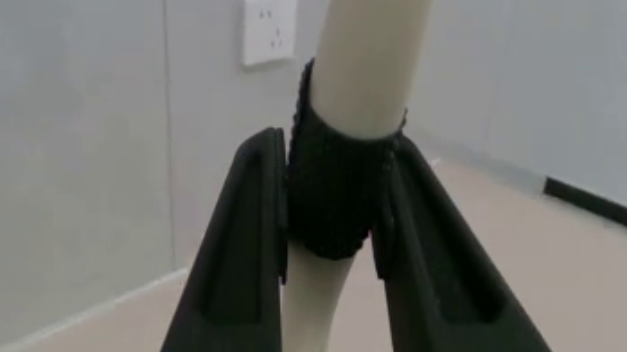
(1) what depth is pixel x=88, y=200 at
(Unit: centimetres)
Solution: 57.7cm
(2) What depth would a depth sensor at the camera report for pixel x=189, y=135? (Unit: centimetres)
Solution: 63.9cm
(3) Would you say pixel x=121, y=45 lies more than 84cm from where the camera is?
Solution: No
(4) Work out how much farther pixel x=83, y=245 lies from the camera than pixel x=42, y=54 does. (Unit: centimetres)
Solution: 11.4cm
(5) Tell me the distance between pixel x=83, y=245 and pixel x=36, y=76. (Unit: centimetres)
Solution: 19.2cm
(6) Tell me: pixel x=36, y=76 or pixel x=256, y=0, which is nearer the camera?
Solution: Pixel x=36, y=76
